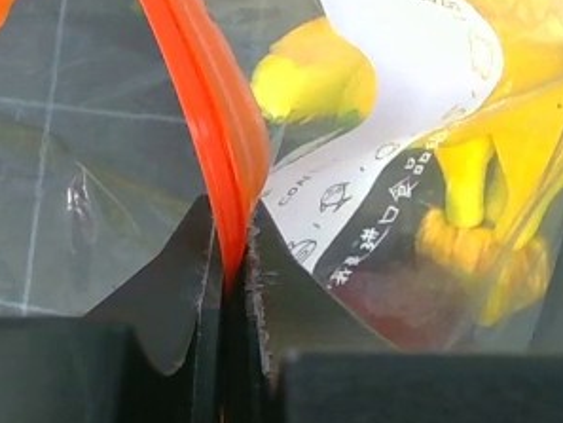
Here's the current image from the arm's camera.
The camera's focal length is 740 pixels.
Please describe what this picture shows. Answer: The picture shows dark gripper jaws closed around a bright orange strip, with clear plastic packaging printed in yellow, white and black lying on a dark surface marked with pale lines.
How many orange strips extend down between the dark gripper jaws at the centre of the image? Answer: One orange strip extends down between the jaws.
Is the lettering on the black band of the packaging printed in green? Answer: No, the lettering is white.
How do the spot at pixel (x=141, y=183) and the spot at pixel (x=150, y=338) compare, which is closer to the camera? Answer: The spot at pixel (x=150, y=338)
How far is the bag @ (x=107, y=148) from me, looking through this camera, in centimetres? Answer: 37.8 centimeters
